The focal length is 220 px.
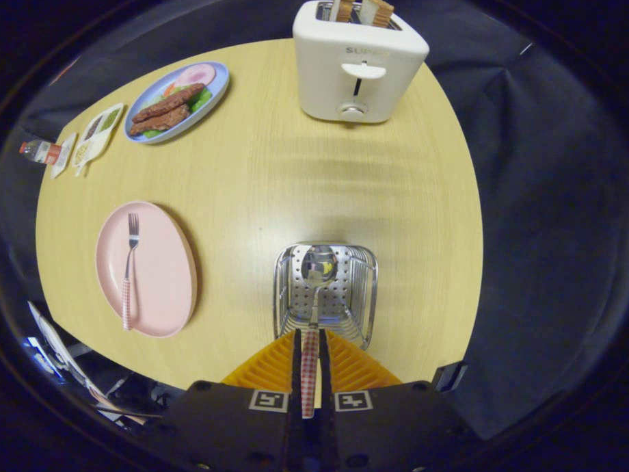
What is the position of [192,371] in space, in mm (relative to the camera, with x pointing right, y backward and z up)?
(-193, -238, -241)

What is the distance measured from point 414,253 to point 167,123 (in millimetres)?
395

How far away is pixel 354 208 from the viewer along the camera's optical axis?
25.5 cm

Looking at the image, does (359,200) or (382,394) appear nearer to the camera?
(382,394)

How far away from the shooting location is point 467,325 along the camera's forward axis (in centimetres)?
23.6

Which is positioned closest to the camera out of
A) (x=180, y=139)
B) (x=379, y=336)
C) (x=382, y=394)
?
(x=382, y=394)

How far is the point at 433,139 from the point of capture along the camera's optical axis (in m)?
0.262

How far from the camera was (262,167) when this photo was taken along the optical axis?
26.1 centimetres

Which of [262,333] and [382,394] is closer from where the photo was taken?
[382,394]

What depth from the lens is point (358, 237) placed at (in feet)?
0.826

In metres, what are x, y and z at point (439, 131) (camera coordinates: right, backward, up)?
(0.192, -0.263, 0.187)

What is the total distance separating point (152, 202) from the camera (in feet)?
0.847

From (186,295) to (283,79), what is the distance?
398 millimetres

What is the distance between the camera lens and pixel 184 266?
9.64 inches

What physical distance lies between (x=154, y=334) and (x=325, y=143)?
38.7 cm

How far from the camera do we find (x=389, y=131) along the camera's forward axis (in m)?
0.264

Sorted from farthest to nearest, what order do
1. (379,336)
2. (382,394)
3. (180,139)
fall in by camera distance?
1. (180,139)
2. (379,336)
3. (382,394)

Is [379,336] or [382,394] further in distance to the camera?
[379,336]

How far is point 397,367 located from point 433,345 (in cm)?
6.1

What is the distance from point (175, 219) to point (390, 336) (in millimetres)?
334

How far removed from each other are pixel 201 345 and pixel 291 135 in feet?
1.159

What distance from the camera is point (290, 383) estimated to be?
7.7 cm

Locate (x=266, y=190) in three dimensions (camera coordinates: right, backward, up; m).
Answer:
(-0.058, -0.259, 0.063)
